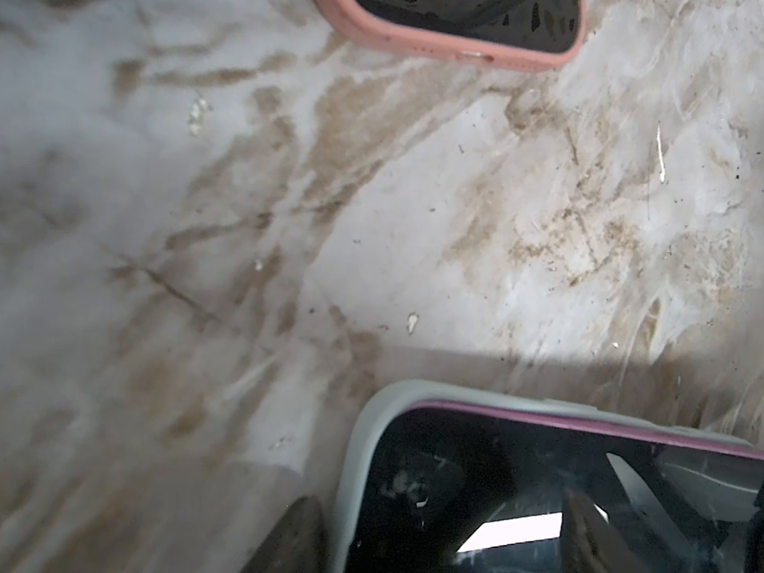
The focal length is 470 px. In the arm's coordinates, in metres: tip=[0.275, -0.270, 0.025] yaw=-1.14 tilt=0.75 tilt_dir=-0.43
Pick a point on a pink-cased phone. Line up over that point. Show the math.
Pink-cased phone: pixel (351, 19)
Where the gripper would land: (432, 524)
Gap right in the image ≈ -0.014 m
Gap up in the image ≈ 0.096 m
Image right, in the arm's axes = (cos(yaw), sin(yaw)) = (cos(-1.14), sin(-1.14)) = (0.418, -0.909)
Image up, in the arm's axes = (-sin(yaw), cos(yaw)) = (0.909, 0.418)
Move = gap right × image right + gap up × image up = -0.014 × (0.418, -0.909) + 0.096 × (0.909, 0.418) = (0.081, 0.053) m
Goal = tip + move = (0.275, -0.270) + (0.081, 0.053) = (0.356, -0.217) m
Length of the move = √(0.081² + 0.053²) = 0.097 m
Lined up before moving (within 0.02 m)? 0.097 ≥ 0.02, so no
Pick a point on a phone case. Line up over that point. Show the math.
Phone case: pixel (407, 396)
Where the gripper would land: (432, 524)
Gap right in the image ≈ -0.002 m
Gap up in the image ≈ 0.023 m
Image right, in the arm's axes = (cos(yaw), sin(yaw)) = (cos(-1.14), sin(-1.14)) = (0.418, -0.909)
Image up, in the arm's axes = (-sin(yaw), cos(yaw)) = (0.909, 0.418)
Move = gap right × image right + gap up × image up = -0.002 × (0.418, -0.909) + 0.023 × (0.909, 0.418) = (0.020, 0.011) m
Goal = tip + move = (0.275, -0.270) + (0.020, 0.011) = (0.295, -0.259) m
Length of the move = √(0.020² + 0.011²) = 0.023 m
Lined up before moving (within 0.02 m)? 0.023 ≥ 0.02, so no
